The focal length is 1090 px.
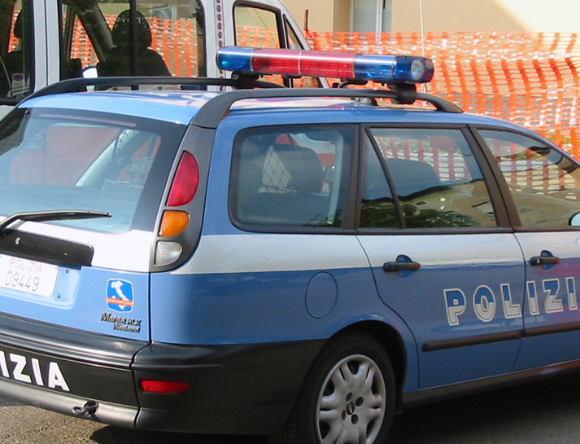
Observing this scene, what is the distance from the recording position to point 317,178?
4.53m

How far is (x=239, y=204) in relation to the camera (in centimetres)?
420

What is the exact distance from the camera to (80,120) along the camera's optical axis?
462cm

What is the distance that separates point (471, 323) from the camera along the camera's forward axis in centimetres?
491

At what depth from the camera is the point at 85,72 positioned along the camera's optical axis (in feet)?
18.5

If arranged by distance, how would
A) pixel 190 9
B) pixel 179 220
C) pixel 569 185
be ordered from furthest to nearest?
pixel 190 9 > pixel 569 185 > pixel 179 220

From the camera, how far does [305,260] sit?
4.29 metres

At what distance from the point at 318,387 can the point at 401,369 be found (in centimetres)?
53

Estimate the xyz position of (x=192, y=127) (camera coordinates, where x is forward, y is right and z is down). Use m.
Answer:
(4.23, -0.38, -0.36)

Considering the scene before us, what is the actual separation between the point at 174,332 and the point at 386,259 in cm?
105

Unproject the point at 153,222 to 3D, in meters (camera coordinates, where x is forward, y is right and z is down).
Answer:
(4.05, -0.51, 0.00)

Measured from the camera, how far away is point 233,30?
7605 mm

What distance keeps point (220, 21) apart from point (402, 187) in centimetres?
311

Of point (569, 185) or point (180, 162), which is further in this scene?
point (569, 185)

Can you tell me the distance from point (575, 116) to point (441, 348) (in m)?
4.98

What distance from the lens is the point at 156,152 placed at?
4.23 metres

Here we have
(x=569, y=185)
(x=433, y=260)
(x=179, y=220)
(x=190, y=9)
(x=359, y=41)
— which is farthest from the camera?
(x=359, y=41)

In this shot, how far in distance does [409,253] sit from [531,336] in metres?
0.90

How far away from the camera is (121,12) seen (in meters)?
6.96

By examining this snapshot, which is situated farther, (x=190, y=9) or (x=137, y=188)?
(x=190, y=9)

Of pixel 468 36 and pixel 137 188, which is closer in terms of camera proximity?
pixel 137 188

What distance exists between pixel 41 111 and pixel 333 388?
1.76m

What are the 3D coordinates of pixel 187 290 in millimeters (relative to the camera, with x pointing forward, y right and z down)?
(3969, -372, 248)
